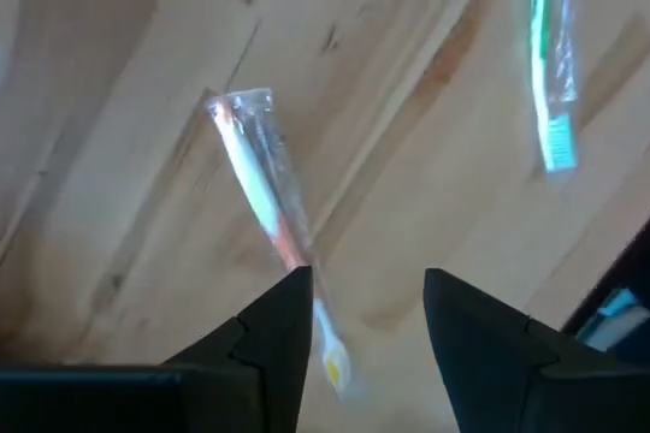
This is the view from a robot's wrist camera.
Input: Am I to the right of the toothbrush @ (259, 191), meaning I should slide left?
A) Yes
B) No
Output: A
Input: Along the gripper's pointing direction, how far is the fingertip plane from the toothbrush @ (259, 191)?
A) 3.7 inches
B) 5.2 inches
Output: A
